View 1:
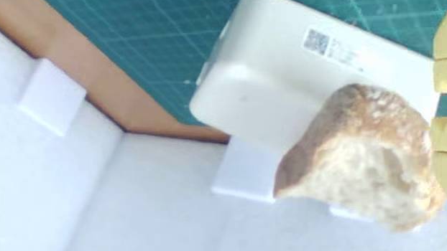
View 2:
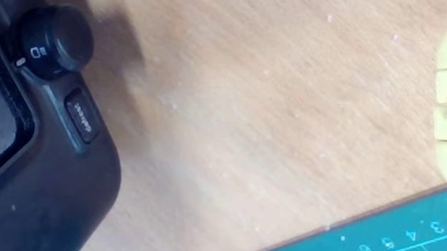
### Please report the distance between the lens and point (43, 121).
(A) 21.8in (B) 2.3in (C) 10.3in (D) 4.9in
(C)

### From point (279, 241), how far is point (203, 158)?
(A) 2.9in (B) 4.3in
(A)

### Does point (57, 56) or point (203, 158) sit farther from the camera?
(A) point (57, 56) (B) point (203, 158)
(B)

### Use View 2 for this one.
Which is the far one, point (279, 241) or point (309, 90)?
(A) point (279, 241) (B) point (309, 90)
(A)

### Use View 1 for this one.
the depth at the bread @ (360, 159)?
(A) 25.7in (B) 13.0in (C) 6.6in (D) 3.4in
(B)

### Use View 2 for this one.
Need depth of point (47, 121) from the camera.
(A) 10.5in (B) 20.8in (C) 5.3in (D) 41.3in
(A)

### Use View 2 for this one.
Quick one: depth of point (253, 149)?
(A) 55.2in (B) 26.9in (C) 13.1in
(C)

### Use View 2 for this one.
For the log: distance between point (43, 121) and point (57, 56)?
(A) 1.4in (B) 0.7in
(A)

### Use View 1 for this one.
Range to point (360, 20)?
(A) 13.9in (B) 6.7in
(A)

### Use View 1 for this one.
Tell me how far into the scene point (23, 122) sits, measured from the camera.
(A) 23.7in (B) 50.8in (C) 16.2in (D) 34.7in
(A)

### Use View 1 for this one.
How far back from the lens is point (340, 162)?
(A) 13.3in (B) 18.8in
(A)

